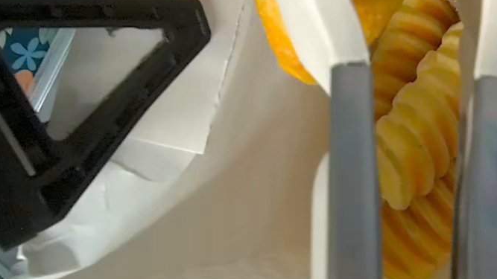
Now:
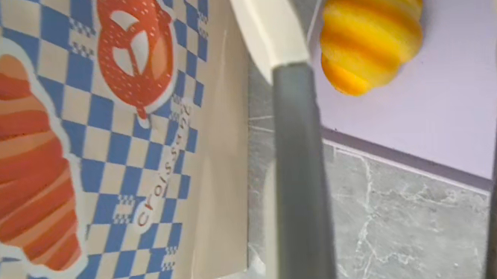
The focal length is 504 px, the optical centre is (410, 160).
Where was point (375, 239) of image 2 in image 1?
out of view
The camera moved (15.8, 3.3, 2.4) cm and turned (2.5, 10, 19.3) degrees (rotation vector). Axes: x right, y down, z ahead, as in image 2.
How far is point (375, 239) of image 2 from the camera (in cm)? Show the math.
In image 1: out of view, so can't triangulate
Depth by eye ~ 35.6 cm
